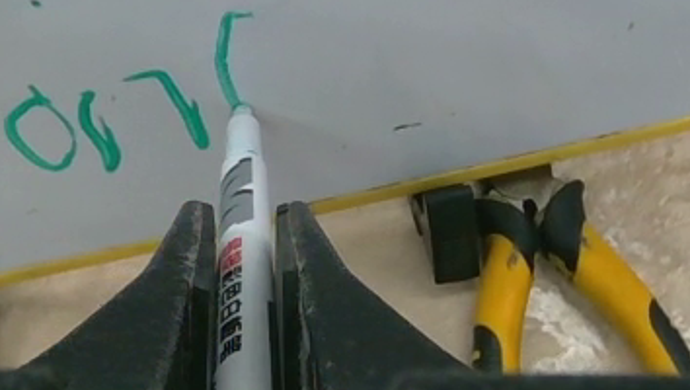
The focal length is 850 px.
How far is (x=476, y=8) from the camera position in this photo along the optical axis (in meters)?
0.196

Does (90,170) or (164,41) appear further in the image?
(90,170)

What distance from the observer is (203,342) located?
11.6cm

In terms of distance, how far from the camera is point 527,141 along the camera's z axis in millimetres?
238

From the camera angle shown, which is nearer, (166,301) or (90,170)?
(166,301)

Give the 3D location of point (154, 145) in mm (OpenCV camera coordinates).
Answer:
(-49, -13, 213)

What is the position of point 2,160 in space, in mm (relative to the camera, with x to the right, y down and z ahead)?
(-87, -9, 207)

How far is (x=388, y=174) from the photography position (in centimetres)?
23.9

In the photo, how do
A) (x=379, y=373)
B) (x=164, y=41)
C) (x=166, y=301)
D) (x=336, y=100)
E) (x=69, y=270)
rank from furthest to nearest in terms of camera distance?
(x=69, y=270) > (x=336, y=100) > (x=164, y=41) > (x=166, y=301) > (x=379, y=373)

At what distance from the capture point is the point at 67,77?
19.0 centimetres

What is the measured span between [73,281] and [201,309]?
0.507ft

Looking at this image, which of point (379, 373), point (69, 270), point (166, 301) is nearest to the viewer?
point (379, 373)

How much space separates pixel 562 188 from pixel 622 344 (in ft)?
0.148

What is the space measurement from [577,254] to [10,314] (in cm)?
16.9

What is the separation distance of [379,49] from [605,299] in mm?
93

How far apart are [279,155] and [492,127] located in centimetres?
5.8

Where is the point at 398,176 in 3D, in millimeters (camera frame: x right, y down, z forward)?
(14, -5, 240)

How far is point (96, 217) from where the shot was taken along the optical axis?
9.09 inches

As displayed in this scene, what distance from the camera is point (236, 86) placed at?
0.664 ft

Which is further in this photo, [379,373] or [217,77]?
[217,77]

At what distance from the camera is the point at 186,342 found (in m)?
0.106

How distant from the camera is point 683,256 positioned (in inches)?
9.85

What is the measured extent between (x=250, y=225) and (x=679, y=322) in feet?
0.485
